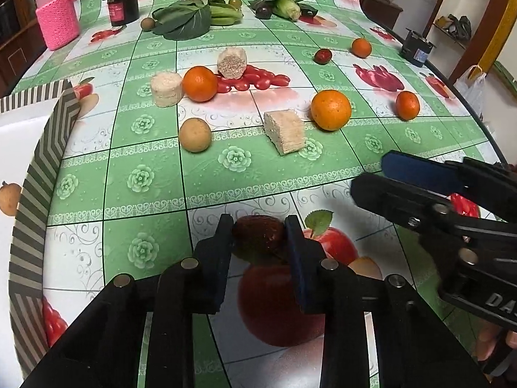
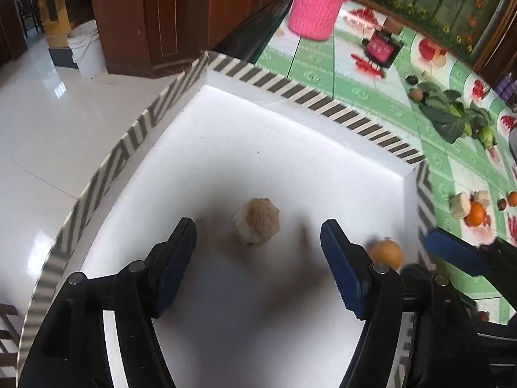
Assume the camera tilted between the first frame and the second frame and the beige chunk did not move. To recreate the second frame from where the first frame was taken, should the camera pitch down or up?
up
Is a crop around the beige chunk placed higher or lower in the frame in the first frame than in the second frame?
higher
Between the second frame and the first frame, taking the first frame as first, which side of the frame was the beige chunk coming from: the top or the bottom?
the top
